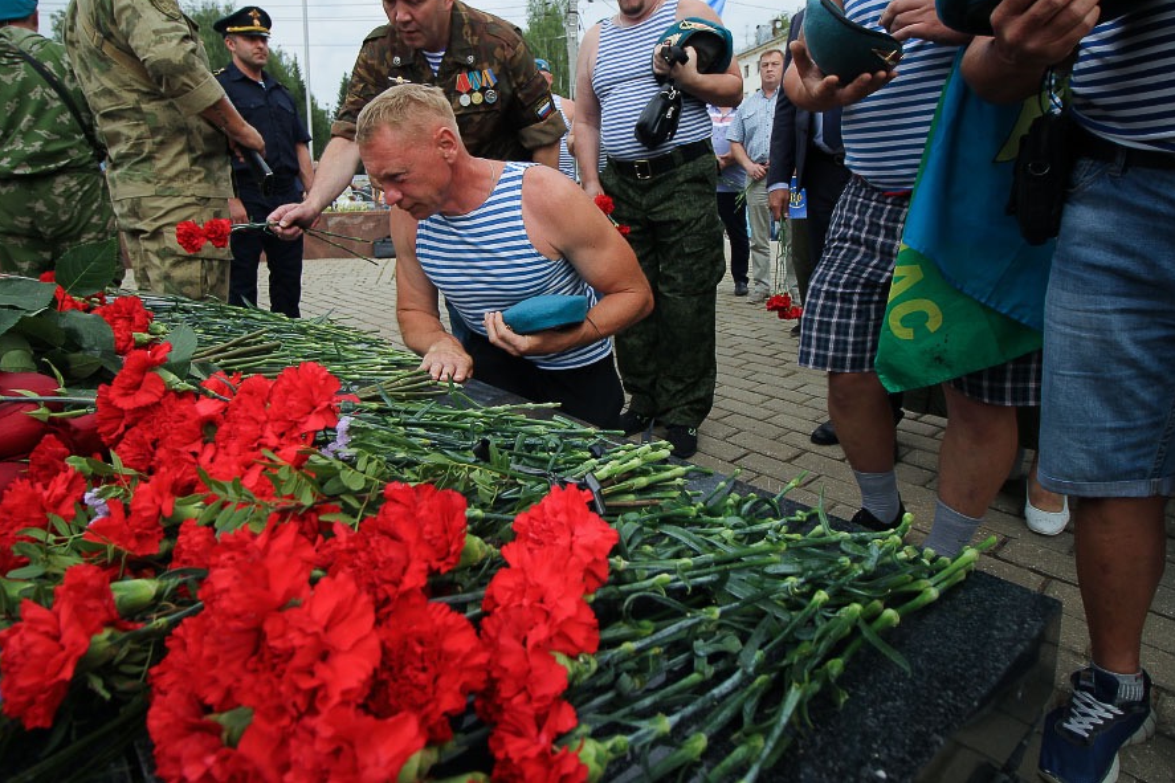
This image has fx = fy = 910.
The police officer in cap length? I need it in metres. Around 1.61 meters.
The police officer in cap width? I need it in metres. Around 0.43 meters.
Tell me which of the man in blue-white striped tank top at column 656, row 182 and the police officer in cap is more distant from the lens. The police officer in cap.
